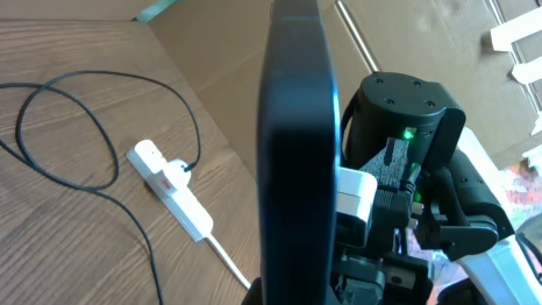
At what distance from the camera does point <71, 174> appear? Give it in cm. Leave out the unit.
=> 55.2
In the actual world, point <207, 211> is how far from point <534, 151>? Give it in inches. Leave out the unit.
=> 33.1
